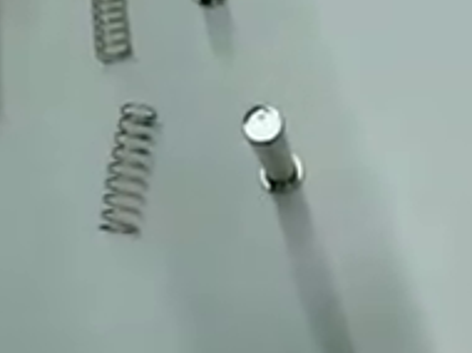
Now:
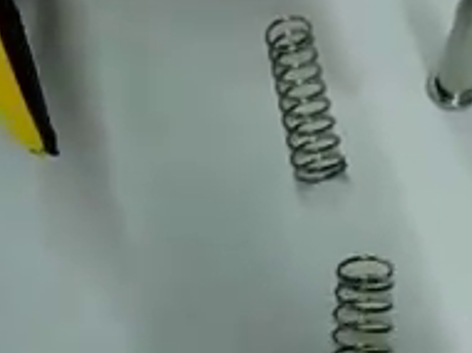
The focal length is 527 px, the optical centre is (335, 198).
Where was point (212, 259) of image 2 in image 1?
[56, 119]
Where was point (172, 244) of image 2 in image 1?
[34, 113]
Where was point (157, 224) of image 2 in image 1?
[26, 102]
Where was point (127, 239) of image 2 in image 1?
[8, 114]
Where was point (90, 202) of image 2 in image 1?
out of view
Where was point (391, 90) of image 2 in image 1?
out of view
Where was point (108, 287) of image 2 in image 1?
out of view
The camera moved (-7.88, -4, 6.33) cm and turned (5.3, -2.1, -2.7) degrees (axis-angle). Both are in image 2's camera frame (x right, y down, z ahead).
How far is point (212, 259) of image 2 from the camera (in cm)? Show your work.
Match in image 1: (56, 119)
Lens distortion: too large to triangulate
Depth ~ 15.5 cm
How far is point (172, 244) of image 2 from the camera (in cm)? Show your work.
Match in image 1: (34, 113)
Lens distortion: too large to triangulate
Depth ~ 15.6 cm
